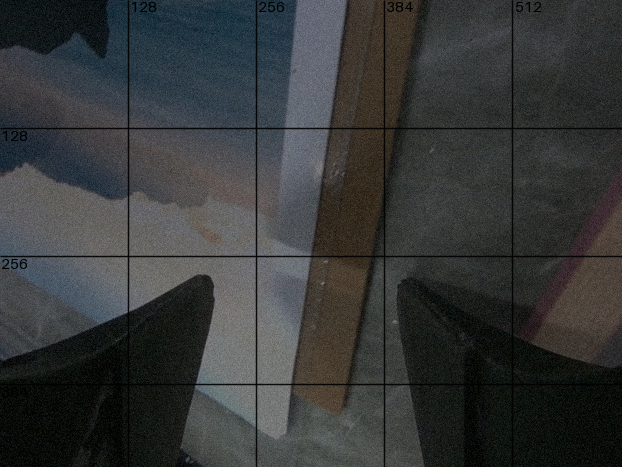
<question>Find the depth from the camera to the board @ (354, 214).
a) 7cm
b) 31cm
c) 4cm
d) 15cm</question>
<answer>d</answer>
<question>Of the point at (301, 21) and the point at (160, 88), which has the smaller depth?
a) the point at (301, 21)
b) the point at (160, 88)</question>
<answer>a</answer>
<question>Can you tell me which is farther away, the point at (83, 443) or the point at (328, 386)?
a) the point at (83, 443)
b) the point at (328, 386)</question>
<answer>b</answer>
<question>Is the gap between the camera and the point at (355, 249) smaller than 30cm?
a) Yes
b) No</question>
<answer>a</answer>
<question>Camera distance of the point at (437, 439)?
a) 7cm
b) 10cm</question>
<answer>b</answer>
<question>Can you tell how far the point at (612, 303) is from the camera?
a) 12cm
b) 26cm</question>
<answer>a</answer>
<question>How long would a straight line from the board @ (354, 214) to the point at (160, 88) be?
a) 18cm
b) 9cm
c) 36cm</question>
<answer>b</answer>
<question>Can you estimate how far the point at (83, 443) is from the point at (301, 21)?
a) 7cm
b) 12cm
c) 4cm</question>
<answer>b</answer>
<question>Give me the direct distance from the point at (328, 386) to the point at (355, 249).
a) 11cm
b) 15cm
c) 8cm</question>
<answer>c</answer>
